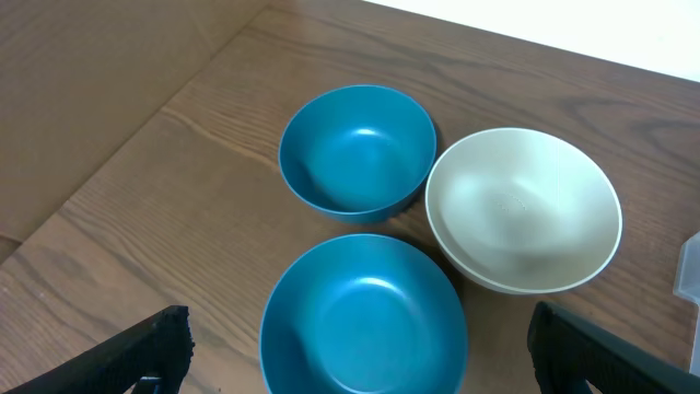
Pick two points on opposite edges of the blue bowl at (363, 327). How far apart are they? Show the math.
Real size ≈ 16.8 cm
Edge pixels: (264, 314), (463, 314)
Size in the image = 463 - 264 = 199 px
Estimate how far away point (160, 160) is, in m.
0.48
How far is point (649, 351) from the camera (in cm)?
30.8
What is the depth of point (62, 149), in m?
0.45
